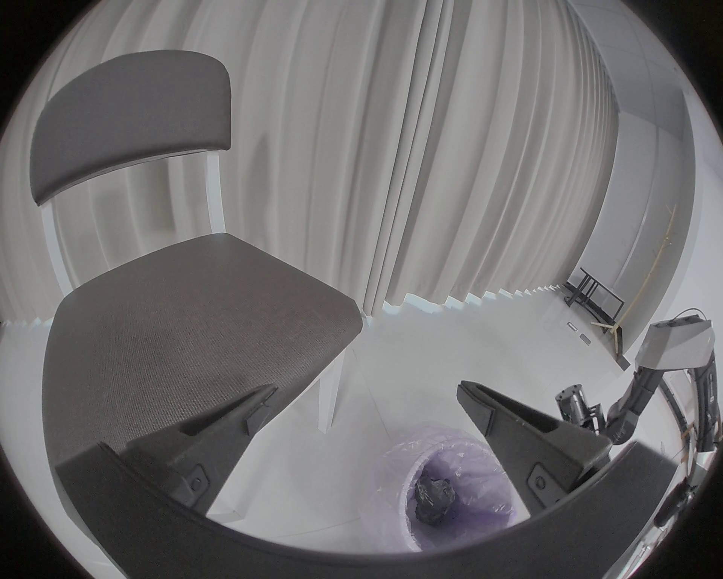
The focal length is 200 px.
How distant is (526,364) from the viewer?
75.0 cm

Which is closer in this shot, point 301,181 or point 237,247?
point 237,247

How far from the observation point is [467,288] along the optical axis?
1.008 metres

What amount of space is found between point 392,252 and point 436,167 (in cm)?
34.9

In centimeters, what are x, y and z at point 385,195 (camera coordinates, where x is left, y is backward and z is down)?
(-7.2, -55.4, -29.4)

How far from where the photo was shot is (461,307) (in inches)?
42.51

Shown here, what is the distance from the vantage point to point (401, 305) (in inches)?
39.00

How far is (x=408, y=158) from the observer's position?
1.650ft

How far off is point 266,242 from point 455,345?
855 millimetres

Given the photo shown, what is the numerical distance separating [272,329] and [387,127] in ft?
1.948

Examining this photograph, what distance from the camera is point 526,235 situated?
3.224ft

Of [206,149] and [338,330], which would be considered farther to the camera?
[206,149]

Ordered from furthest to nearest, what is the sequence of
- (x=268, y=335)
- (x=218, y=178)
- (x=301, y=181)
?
(x=301, y=181)
(x=218, y=178)
(x=268, y=335)

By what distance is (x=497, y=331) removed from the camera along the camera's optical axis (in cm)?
93.7

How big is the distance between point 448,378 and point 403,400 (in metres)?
0.215

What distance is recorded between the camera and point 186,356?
0.116 metres

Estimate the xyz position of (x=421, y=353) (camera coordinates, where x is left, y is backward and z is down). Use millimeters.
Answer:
(-239, -745, 249)

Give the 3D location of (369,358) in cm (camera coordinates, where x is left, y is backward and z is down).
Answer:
(-2.7, -68.7, 24.5)

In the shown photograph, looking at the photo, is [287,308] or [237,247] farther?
[237,247]

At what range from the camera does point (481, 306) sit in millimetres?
1127

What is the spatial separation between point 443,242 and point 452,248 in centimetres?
5.0

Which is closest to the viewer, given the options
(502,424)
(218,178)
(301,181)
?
(502,424)

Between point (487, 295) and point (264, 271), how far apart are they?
1.468 metres
